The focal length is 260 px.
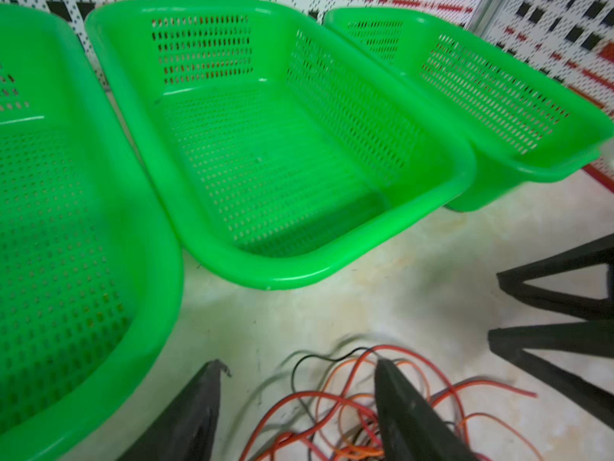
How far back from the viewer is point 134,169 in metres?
0.155

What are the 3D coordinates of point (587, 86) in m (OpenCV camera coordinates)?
(0.504, -0.243, 0.481)

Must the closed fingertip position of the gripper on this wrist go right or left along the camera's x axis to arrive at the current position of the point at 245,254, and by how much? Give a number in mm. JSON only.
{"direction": "left", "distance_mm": 30}

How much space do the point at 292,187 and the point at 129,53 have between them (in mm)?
237

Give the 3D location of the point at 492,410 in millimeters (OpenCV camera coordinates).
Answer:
(150, 136, 217)

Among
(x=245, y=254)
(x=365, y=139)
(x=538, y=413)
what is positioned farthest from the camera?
(x=365, y=139)

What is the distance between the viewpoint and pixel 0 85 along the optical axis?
10.00 inches

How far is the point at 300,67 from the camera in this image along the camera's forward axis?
37.5 cm

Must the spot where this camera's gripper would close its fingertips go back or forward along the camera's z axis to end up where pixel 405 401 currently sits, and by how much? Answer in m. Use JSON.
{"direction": "back", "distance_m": 0.020}

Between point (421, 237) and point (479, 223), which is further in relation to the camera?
point (479, 223)

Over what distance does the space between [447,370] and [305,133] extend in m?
0.300

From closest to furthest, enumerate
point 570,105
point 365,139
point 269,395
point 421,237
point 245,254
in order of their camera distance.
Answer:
point 245,254 → point 269,395 → point 421,237 → point 365,139 → point 570,105

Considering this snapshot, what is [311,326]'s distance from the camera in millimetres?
224

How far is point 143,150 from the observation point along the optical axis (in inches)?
6.53

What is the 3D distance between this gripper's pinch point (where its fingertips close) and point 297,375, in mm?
121

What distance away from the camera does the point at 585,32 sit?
466 millimetres

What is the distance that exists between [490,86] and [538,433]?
450 millimetres

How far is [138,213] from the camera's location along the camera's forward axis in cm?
14.1

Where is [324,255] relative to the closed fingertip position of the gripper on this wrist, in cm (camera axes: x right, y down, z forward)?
(1.4, -3.7, 5.4)

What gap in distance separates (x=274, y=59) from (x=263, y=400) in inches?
16.43

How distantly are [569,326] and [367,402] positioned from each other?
5.23 inches

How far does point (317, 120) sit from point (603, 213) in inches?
17.53

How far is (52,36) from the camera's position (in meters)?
0.231

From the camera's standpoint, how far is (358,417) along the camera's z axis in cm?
19.5

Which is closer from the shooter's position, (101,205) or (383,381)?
(383,381)

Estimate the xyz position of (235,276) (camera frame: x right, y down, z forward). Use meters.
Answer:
(-0.037, 0.022, 0.134)

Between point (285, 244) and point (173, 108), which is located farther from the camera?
point (173, 108)
